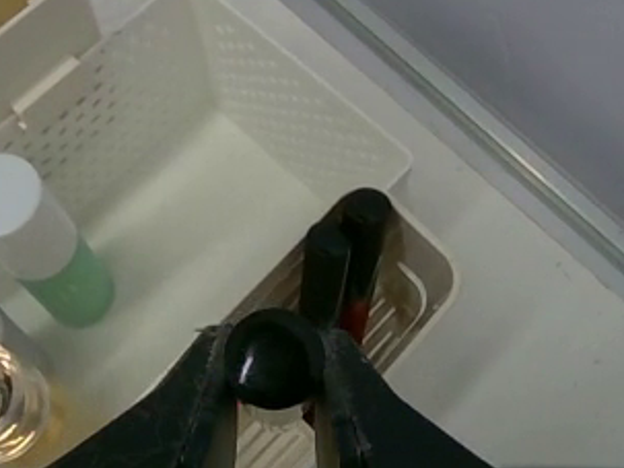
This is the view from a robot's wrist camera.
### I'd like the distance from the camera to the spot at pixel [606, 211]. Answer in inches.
16.8 in.

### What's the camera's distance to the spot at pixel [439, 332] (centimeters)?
36.8 cm.

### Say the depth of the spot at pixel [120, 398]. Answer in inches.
13.8 in.

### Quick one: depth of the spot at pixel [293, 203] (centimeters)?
38.4 cm.

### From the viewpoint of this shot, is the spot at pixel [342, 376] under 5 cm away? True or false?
False.

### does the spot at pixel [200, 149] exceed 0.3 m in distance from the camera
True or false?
True.

